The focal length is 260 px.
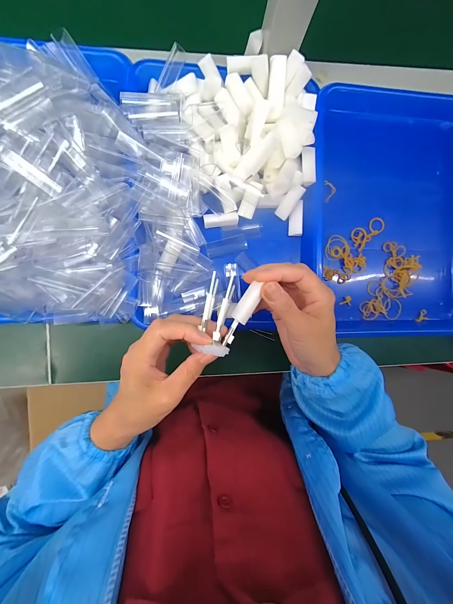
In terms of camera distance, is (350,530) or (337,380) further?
(337,380)

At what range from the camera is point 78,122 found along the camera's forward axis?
0.908ft

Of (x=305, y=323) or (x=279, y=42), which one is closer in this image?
(x=305, y=323)

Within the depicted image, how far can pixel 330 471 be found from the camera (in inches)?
8.87

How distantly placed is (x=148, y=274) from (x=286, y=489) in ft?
0.875

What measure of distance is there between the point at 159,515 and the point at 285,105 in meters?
0.448

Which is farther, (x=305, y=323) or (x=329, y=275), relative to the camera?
(x=329, y=275)

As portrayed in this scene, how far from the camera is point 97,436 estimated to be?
10.03 inches

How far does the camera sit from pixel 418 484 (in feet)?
0.888

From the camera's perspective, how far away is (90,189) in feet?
0.908

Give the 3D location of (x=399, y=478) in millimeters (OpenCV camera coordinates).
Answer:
(185, 190, 278)

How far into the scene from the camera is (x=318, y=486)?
217mm

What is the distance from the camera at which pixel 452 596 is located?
0.167 meters

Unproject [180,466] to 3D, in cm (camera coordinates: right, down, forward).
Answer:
(-4.2, 15.0, 23.6)

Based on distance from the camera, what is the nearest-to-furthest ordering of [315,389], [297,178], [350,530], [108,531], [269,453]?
[108,531] → [350,530] → [269,453] → [315,389] → [297,178]

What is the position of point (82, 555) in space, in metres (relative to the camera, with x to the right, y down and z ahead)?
(-0.097, 0.171, 0.174)

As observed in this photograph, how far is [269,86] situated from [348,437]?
43.0 cm

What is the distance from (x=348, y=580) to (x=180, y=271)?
1.034ft

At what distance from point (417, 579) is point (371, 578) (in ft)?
0.107

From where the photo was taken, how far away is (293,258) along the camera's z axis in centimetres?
37.1

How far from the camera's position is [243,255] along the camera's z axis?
357 mm

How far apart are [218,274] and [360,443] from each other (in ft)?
0.836

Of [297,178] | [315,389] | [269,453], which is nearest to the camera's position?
[269,453]
